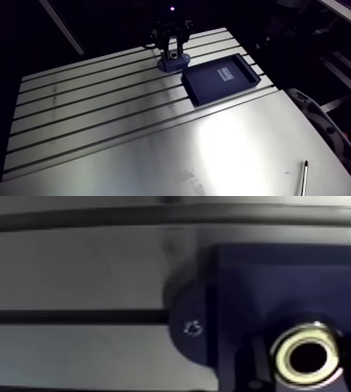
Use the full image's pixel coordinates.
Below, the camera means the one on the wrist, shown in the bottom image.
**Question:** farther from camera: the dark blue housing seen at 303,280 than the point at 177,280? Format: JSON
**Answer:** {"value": false}

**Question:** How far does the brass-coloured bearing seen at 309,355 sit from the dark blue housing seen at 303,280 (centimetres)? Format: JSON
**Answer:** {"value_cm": 3.4}

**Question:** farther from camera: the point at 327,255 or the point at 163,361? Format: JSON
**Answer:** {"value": "point at 163,361"}

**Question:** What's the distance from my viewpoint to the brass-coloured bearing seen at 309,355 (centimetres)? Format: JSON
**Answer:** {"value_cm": 17.3}

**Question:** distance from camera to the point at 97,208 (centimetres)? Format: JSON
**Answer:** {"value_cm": 18.2}

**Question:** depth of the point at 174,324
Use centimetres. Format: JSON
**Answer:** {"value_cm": 19.2}

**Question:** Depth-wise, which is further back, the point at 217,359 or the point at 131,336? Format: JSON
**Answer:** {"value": "point at 131,336"}

